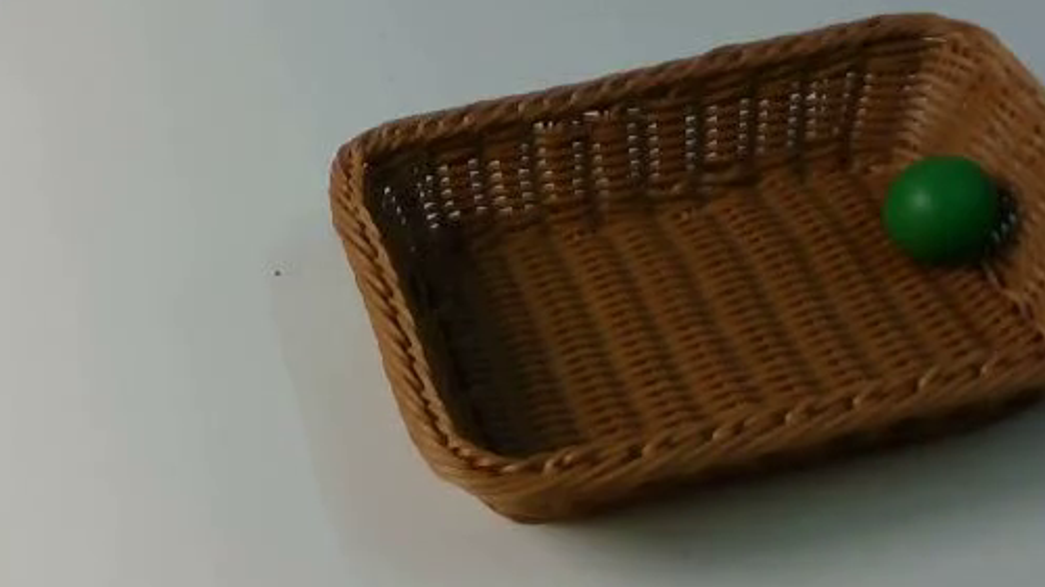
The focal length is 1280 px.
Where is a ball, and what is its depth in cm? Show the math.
Pixel: (943, 212)
Edge pixels: (942, 157), (942, 264)
Apparent size = 264 - 157 = 107 px
Real size ≈ 4.4 cm
Distance from the camera = focal length × real size / apparent size = 1280 × 4.4 / 107 = 52.6 cm
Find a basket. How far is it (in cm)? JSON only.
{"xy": [442, 406], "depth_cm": 45.5}
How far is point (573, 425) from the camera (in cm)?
50.6
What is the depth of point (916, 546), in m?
0.481
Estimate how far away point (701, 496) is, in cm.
49.6
